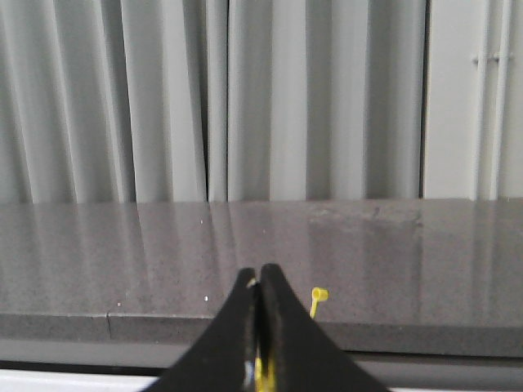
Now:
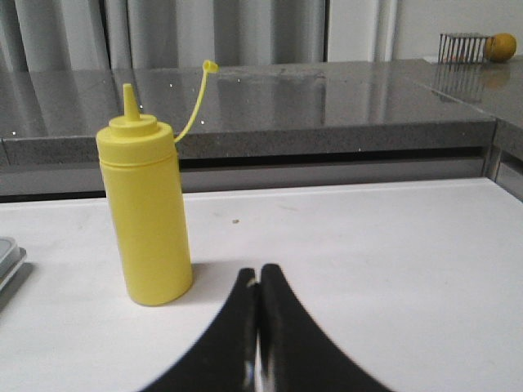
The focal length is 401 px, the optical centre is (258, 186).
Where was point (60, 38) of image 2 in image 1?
[166, 173]
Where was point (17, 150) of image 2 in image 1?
[119, 326]
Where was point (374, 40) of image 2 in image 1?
[477, 177]
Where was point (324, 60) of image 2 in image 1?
[420, 195]
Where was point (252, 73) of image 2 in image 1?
[344, 213]
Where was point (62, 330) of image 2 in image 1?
out of view
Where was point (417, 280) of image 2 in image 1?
out of view
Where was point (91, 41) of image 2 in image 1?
[193, 177]
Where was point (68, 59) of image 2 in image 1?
[171, 191]
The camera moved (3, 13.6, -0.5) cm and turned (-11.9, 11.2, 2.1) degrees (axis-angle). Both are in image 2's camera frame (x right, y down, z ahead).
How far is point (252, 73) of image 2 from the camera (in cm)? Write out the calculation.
Match in image 1: (344, 213)
Lens distortion: small
Without the rotation = (344, 213) rotated by (11.9, -11.2, -2.1) degrees = (264, 128)
Shift in y = 128 - 73 = 55 px
Pixels from centre = 128 - 186 = -58 px
Depth = (focal length × move down - pixels from centre × move ahead) / shift = (401 × 13.6 - (-58) × (-0.5)) / 55 = (5453.6 - 29) / 55 = 5424.6 / 55 = 98.6 cm
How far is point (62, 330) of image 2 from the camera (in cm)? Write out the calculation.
Match in image 1: out of view, so can't triangulate
Depth ≈ 35.9 cm
